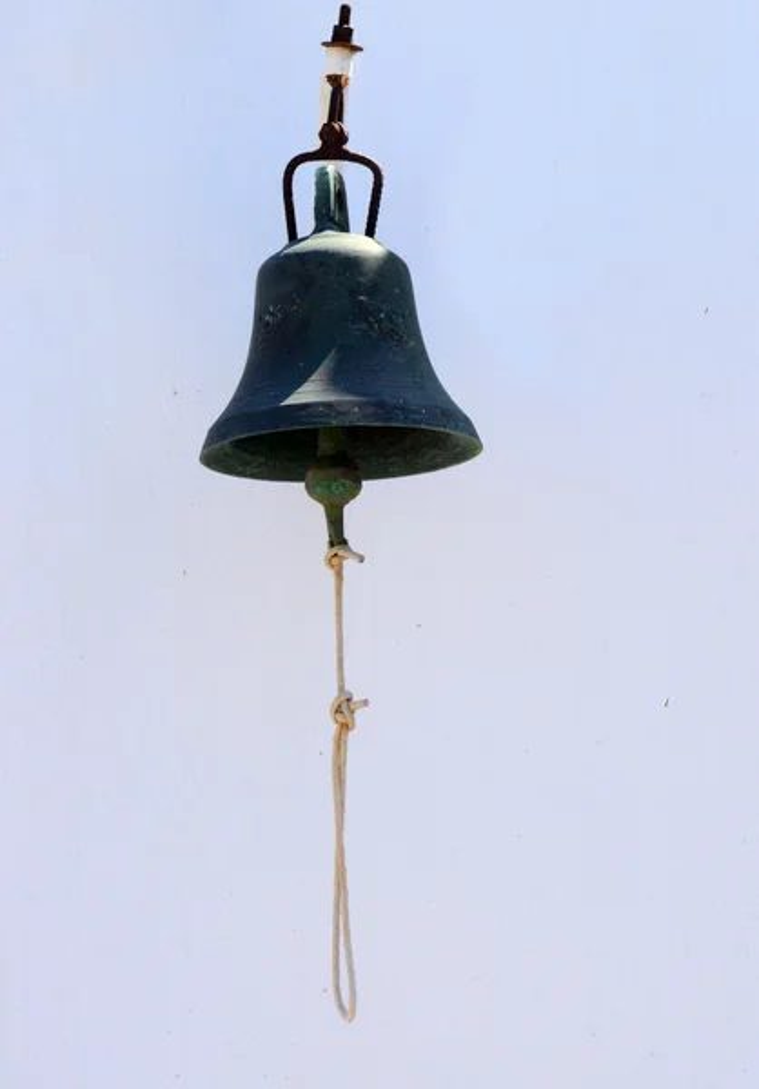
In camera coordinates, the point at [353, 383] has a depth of 1.7 m.
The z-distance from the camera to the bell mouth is 1.9 m.
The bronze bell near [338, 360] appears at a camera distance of 1.7 m.
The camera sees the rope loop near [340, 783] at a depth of 1.8 m.
